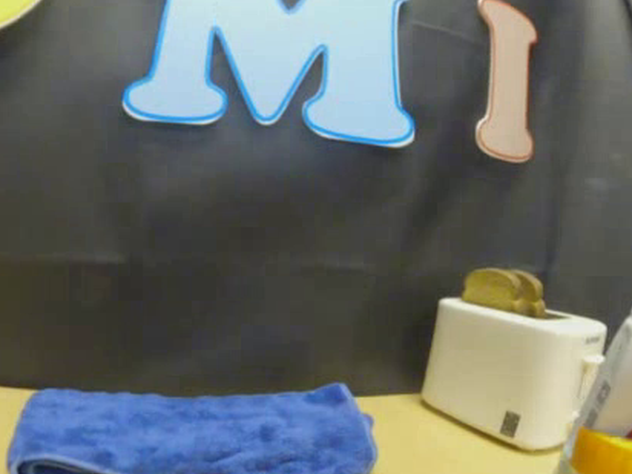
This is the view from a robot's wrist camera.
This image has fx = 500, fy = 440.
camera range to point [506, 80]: 77cm
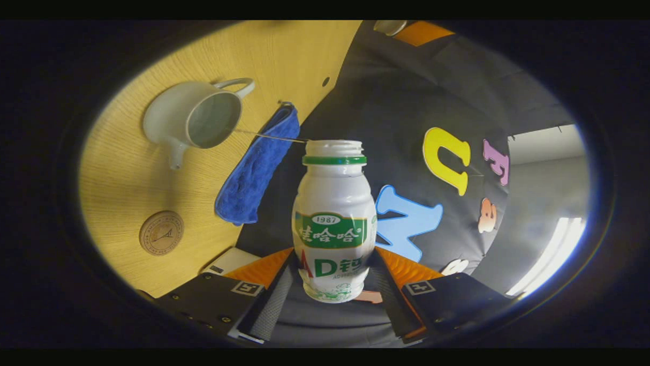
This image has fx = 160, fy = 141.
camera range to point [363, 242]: 10cm
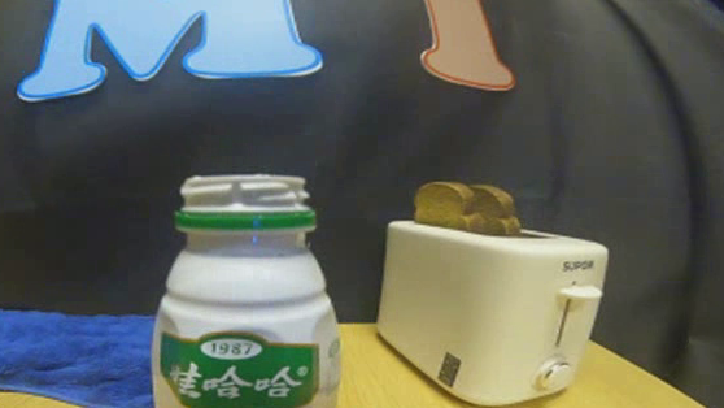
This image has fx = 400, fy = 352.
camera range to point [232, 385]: 9cm
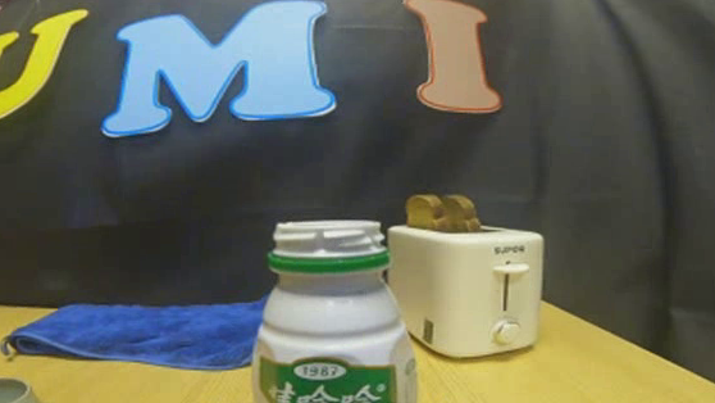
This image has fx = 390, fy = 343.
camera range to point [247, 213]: 54cm
